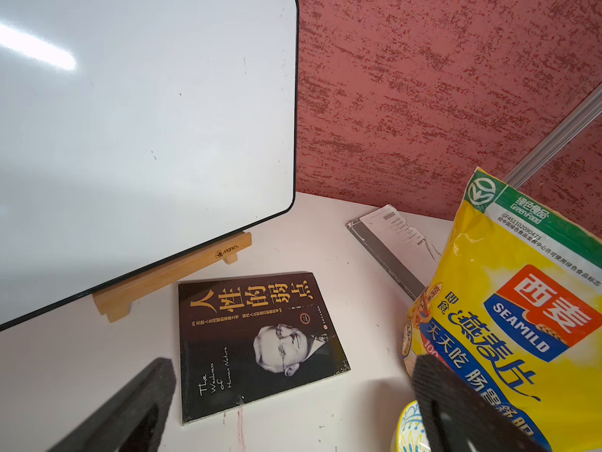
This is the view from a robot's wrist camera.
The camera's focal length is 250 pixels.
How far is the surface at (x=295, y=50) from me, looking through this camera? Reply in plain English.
Looking through the camera, the surface at (x=295, y=50) is about 36.4 centimeters away.

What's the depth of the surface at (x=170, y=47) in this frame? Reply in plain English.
The camera sees the surface at (x=170, y=47) at a depth of 24.3 centimeters.

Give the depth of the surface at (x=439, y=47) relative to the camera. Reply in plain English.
In this image, the depth of the surface at (x=439, y=47) is roughly 45.5 centimeters.

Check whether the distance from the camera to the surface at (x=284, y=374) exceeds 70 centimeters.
No.

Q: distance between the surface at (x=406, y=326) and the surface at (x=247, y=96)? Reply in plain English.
distance from the surface at (x=406, y=326) to the surface at (x=247, y=96) is roughly 39.2 centimeters

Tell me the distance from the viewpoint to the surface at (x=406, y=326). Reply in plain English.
From where the picture was taken, the surface at (x=406, y=326) is about 40.3 centimeters away.

